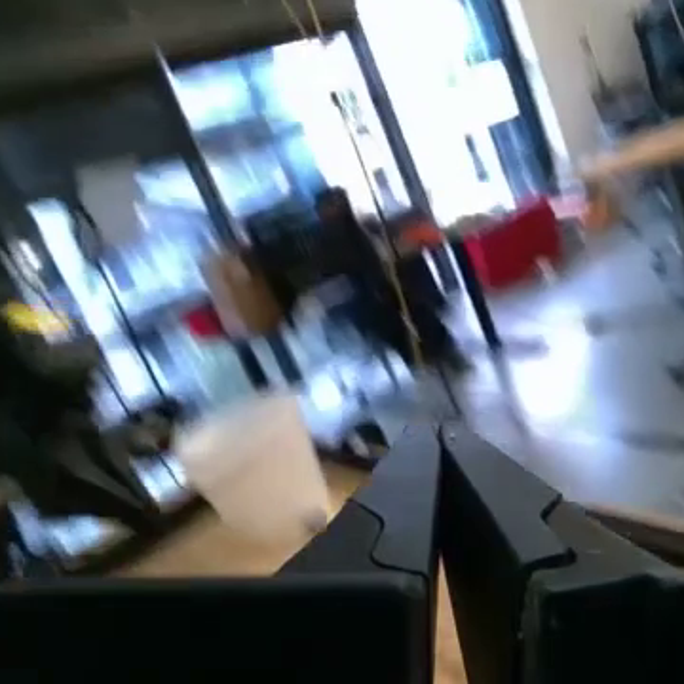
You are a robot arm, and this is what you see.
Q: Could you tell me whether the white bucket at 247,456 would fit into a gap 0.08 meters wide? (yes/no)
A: no
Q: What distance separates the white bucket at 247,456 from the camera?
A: roughly 60.1 centimeters
